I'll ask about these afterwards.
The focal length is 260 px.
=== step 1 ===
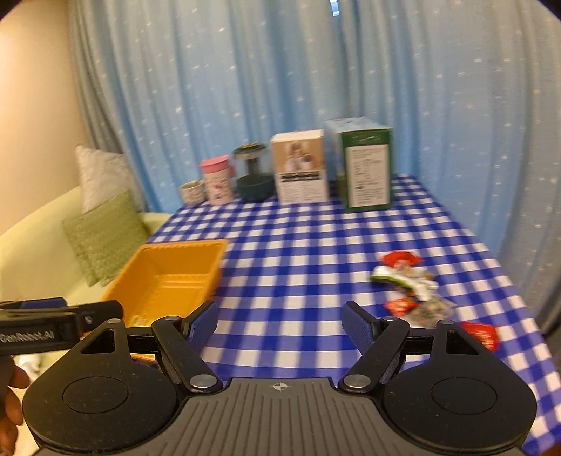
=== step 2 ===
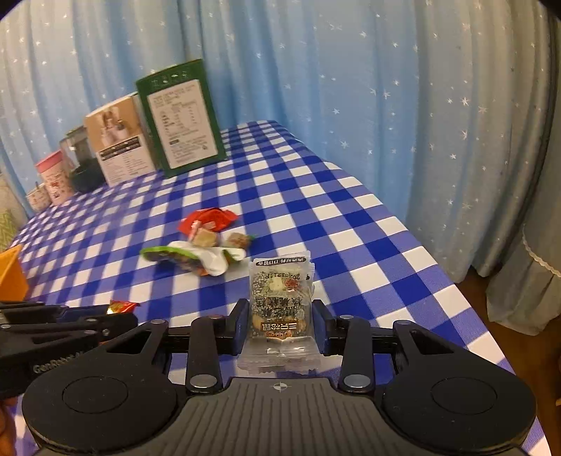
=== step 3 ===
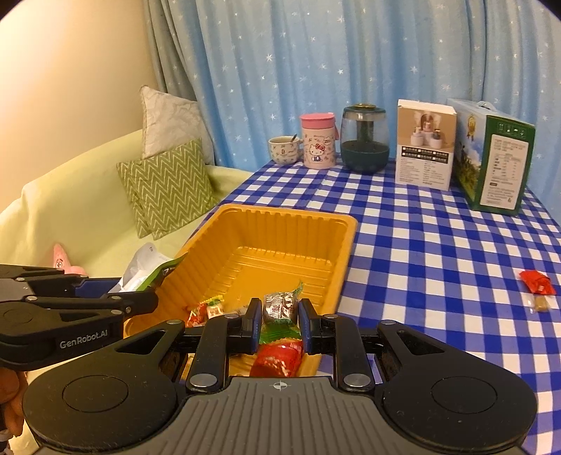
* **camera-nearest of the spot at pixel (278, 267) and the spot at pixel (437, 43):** The spot at pixel (278, 267)
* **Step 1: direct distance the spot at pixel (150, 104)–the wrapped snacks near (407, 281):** 52.6 inches
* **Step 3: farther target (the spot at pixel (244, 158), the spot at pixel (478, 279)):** The spot at pixel (244, 158)
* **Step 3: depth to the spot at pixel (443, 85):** 19.8 inches
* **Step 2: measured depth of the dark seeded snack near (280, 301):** 5.5 inches
